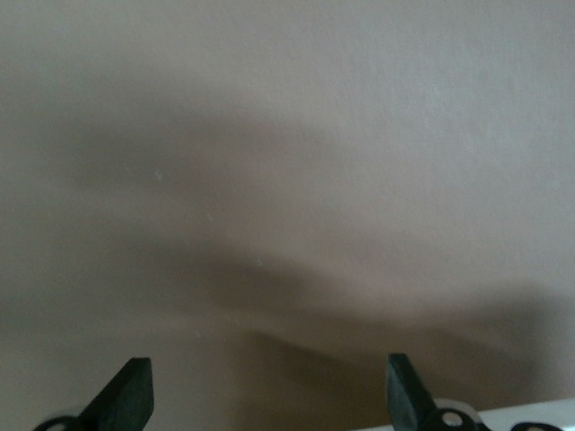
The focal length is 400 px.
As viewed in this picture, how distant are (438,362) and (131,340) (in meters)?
0.167

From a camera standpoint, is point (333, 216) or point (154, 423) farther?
point (154, 423)

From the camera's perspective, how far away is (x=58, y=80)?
178 millimetres

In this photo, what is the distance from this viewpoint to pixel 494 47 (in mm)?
172

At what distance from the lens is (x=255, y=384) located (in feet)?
0.722

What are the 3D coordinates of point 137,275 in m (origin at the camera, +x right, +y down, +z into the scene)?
(-0.076, 0.031, 0.204)

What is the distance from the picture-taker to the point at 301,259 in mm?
200

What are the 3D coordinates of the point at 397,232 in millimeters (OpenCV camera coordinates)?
(55, 8, 195)

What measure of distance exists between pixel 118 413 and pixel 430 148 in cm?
16.3

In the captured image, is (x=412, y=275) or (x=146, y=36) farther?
(x=412, y=275)

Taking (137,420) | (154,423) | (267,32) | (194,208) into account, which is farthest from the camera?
(154,423)

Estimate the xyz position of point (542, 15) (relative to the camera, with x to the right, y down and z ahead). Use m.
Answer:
(0.111, -0.087, 0.168)

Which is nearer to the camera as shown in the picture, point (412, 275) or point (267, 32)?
point (267, 32)

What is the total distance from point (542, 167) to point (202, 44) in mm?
168

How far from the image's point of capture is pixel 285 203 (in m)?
0.192

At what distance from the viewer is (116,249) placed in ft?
0.656

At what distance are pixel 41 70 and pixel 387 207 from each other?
6.68 inches

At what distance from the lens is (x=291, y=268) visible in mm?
201

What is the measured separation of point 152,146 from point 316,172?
0.077 m

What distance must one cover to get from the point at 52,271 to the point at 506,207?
229 mm

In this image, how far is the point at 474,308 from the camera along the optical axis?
0.206 meters

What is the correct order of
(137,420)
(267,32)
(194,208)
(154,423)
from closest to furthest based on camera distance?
(137,420) < (267,32) < (194,208) < (154,423)

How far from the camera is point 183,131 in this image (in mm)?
184
